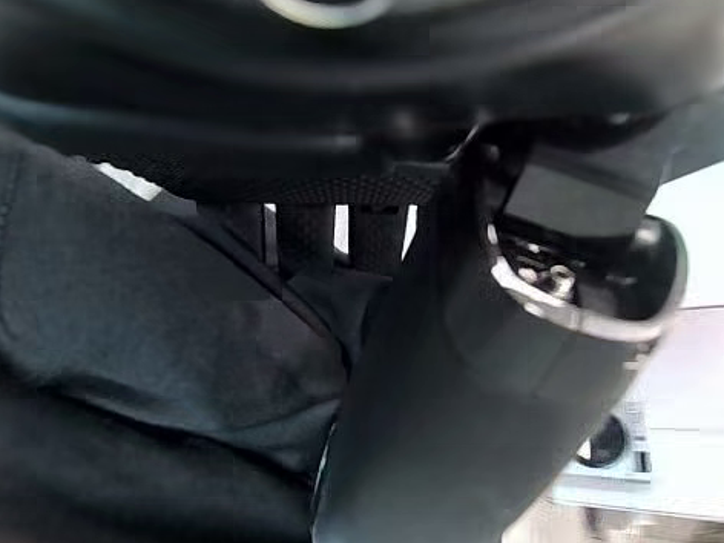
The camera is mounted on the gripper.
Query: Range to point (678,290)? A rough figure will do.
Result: 7 cm.
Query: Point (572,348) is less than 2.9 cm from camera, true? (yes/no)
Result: No.
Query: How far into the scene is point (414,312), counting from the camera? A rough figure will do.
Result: 8 cm.
